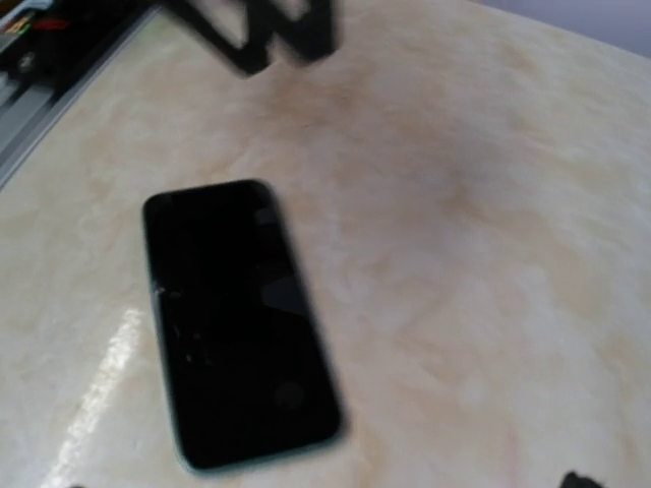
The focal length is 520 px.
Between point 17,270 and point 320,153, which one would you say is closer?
point 17,270

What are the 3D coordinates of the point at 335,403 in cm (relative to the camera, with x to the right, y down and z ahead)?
(0.6, 6.7, 21.6)

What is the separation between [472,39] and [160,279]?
34.2 centimetres

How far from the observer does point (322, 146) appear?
32.0 centimetres

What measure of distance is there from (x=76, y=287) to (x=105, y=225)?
1.58 inches

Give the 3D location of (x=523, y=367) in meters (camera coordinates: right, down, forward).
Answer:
(0.100, 0.061, 0.242)

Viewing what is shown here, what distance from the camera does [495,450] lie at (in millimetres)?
215

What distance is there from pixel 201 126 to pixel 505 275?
203 mm

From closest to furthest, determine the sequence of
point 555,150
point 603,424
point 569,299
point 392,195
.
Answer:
point 603,424
point 569,299
point 392,195
point 555,150

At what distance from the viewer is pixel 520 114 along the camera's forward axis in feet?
1.20

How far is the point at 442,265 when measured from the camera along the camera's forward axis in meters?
0.27

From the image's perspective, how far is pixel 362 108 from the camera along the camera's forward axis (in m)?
0.35

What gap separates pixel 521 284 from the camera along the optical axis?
27.3 cm

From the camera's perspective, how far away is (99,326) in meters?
0.23

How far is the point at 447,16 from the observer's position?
447mm

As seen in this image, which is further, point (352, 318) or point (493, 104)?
point (493, 104)

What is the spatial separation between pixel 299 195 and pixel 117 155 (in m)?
0.11

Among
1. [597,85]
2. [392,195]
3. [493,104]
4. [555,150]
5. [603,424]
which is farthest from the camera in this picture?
[597,85]

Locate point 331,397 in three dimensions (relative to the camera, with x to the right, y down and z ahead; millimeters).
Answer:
(4, 65, 217)

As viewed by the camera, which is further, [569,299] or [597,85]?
[597,85]

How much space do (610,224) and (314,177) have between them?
7.58 inches

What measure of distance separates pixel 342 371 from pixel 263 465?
0.06 m

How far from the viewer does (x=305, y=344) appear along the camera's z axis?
0.754ft
